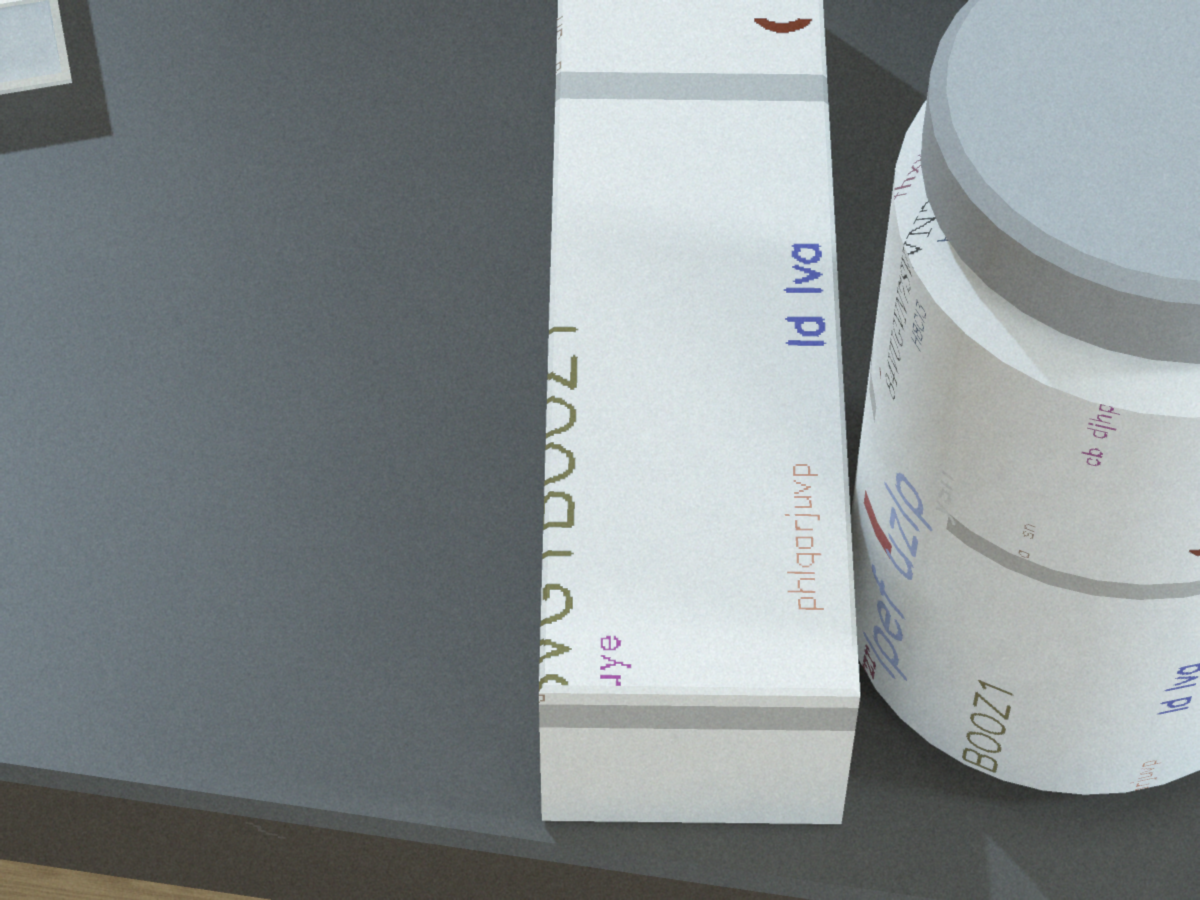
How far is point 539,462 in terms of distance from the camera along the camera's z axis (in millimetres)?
462

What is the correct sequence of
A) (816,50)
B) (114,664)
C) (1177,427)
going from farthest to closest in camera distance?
(816,50)
(114,664)
(1177,427)

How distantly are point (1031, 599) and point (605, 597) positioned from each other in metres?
0.061

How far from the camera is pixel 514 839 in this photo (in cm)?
42.0

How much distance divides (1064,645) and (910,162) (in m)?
0.072

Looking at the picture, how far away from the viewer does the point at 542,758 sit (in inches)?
15.99

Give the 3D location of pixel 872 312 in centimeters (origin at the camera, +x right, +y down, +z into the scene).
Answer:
(4.7, -2.4, 48.2)

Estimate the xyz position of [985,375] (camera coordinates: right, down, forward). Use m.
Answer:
(0.049, -0.009, 0.355)

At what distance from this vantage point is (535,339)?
0.478 meters

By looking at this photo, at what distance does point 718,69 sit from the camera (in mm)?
465

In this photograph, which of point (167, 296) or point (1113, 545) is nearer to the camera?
point (1113, 545)

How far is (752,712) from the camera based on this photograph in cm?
39.6

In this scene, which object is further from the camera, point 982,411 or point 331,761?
point 331,761

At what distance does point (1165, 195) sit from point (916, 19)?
19.2cm

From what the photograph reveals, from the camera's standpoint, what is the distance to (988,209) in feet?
1.117

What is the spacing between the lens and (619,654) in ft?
1.296

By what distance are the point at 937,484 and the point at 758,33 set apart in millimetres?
119
